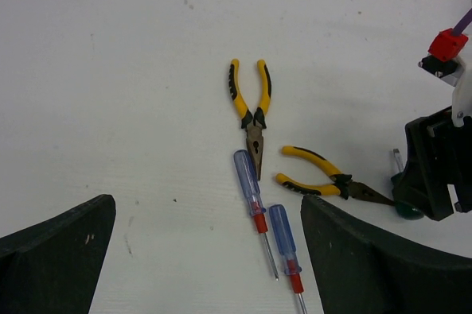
Q: Which would be closer to the fingertips, the green screwdriver or the pliers at 253,123?
[A] the pliers
[B] the green screwdriver
A: [A] the pliers
